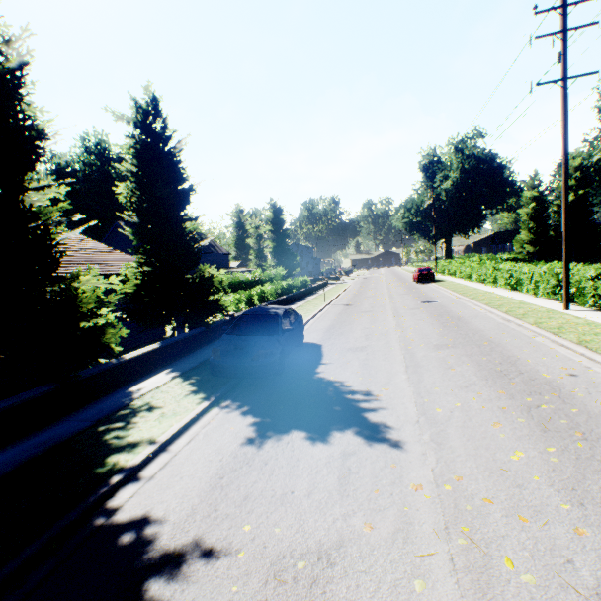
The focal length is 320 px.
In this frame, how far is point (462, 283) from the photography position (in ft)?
94.5

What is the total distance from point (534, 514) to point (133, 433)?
627 centimetres

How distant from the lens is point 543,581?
107 inches

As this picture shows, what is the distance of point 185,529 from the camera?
3.70 meters

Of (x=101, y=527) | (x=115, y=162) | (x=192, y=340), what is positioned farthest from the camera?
(x=115, y=162)

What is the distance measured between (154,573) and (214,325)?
10578mm

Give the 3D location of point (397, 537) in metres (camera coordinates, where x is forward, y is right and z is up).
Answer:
(3.30, 1.02, -2.49)

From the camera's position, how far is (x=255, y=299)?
2250 cm

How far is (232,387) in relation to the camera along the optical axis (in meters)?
8.17

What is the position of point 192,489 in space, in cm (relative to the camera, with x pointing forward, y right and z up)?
(439, -151, -264)

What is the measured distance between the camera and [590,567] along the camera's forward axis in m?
2.80

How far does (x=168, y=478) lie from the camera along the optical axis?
4.69m

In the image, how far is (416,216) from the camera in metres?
57.5

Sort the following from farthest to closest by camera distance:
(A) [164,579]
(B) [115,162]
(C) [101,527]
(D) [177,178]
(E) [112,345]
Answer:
1. (B) [115,162]
2. (D) [177,178]
3. (E) [112,345]
4. (C) [101,527]
5. (A) [164,579]

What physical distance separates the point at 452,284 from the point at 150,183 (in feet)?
84.0

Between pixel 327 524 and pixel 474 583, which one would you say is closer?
pixel 474 583

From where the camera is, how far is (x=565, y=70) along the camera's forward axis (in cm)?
1205

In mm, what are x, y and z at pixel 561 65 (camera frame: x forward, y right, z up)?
(12098, 9953, 8928)

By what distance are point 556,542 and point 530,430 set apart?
224cm

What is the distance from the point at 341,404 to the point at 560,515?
3739mm

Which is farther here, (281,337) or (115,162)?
(115,162)

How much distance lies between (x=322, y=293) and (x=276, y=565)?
30.1m

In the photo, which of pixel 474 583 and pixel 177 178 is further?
pixel 177 178
